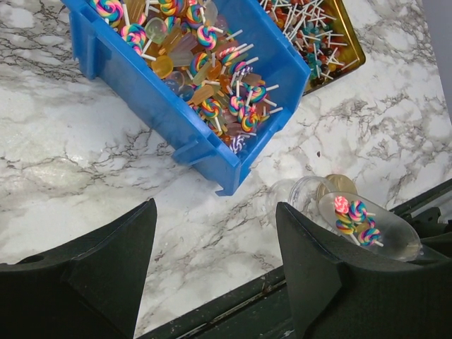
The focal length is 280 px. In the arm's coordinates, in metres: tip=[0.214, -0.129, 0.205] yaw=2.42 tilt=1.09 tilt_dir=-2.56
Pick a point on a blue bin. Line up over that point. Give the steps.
Blue bin: pixel (104, 56)
Spot straight below the gripper: (146, 212)
Gap right in the image ~ -0.058 m
Gap up in the image ~ 0.140 m
Image right, in the arm's axes = (cos(yaw), sin(yaw)) = (cos(2.42), sin(2.42)) = (-0.751, 0.661)
Image up, in the arm's axes = (-sin(yaw), cos(yaw)) = (-0.661, -0.751)
Move = gap right * image right + gap up * image up = -0.058 * (-0.751, 0.661) + 0.140 * (-0.661, -0.751) = (-0.049, -0.143) m
Target = tip + move = (0.214, -0.129) + (-0.049, -0.143) = (0.165, -0.272) m
Length of the move = sqrt((-0.049)**2 + (-0.143)**2) = 0.151 m
Lined up already (within 0.02 m)? 0.151 >= 0.02, so no
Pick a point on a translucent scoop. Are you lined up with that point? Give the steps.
Translucent scoop: pixel (399, 238)
Spot straight below the gripper: (146, 212)
Gap right in the image ~ 0.262 m
Gap up in the image ~ -0.032 m
Image right, in the arm's axes = (cos(yaw), sin(yaw)) = (cos(2.42), sin(2.42)) = (-0.751, 0.661)
Image up, in the arm's axes = (-sin(yaw), cos(yaw)) = (-0.661, -0.751)
Move = gap right * image right + gap up * image up = 0.262 * (-0.751, 0.661) + (-0.032) * (-0.661, -0.751) = (-0.176, 0.197) m
Target = tip + move = (0.214, -0.129) + (-0.176, 0.197) = (0.038, 0.068) m
Length of the move = sqrt((-0.176)**2 + 0.197**2) = 0.264 m
Lined up (within 0.02 m)? 0.264 >= 0.02, so no
